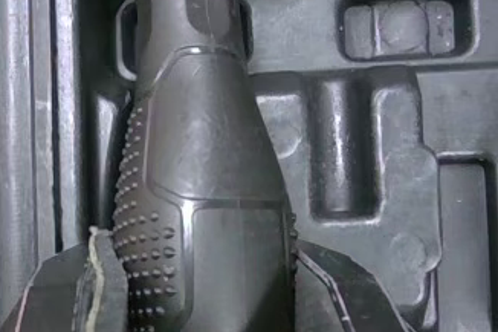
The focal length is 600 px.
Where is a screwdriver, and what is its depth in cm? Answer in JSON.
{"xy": [202, 216], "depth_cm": 8.4}
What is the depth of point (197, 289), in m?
0.08
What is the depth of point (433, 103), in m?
0.11
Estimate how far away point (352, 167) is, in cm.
10.7
